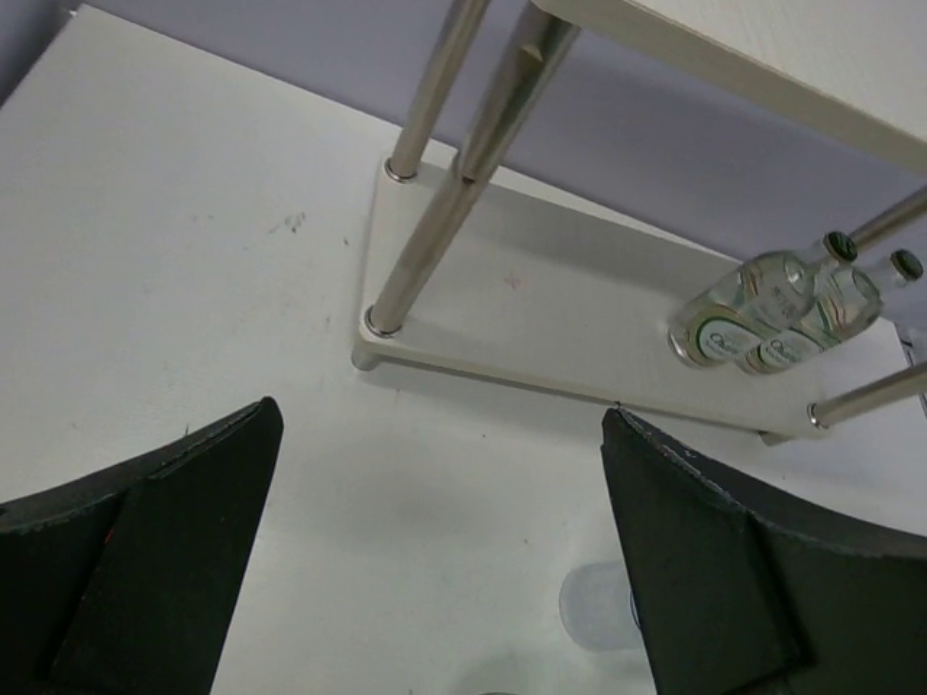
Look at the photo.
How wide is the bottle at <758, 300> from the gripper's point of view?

Around 6.2 centimeters, I'd say.

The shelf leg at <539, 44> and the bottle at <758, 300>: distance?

It's about 32.1 centimeters.

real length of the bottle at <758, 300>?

Best guess, 16.4 centimeters.

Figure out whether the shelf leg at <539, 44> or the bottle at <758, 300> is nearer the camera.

The closer one is the shelf leg.

